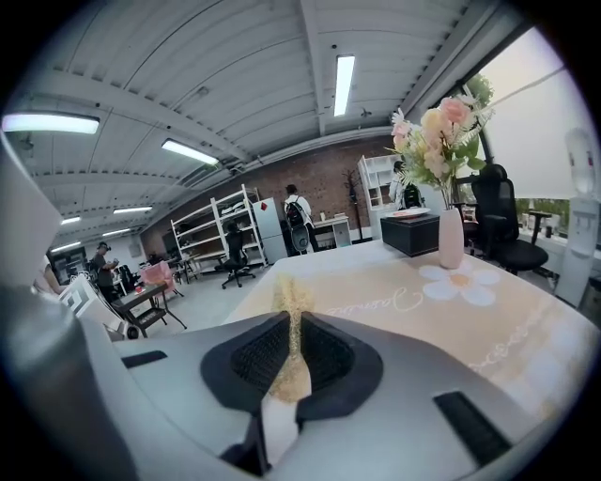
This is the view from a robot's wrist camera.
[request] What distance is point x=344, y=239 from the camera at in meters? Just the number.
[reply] 2.96
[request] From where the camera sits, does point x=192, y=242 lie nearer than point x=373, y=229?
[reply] No.
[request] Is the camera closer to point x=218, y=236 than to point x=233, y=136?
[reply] No.
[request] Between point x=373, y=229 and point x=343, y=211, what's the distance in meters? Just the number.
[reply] 0.79
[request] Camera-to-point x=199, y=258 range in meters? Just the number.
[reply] 3.42
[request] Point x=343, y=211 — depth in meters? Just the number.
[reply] 3.05
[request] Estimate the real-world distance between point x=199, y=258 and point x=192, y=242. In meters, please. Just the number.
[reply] 0.60
